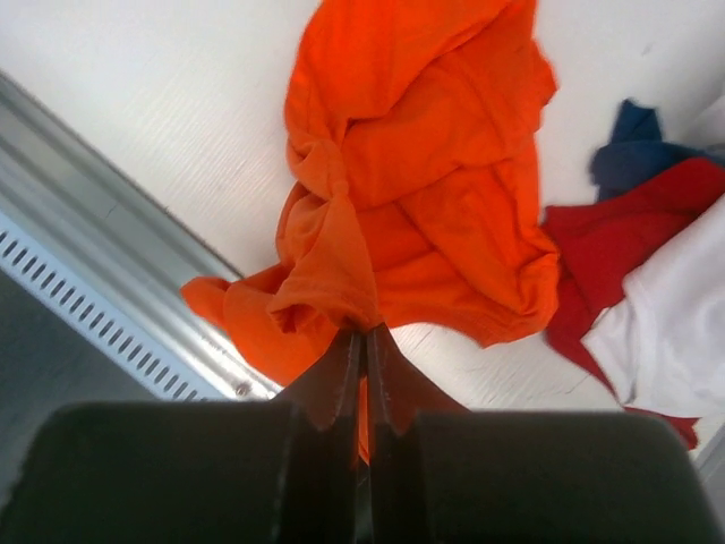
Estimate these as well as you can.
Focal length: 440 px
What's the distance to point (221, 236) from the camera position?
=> 39.6 cm
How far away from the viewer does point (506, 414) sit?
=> 3.3 cm
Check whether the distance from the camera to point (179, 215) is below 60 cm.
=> yes
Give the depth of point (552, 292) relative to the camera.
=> 38.3 cm
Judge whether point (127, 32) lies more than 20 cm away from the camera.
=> yes
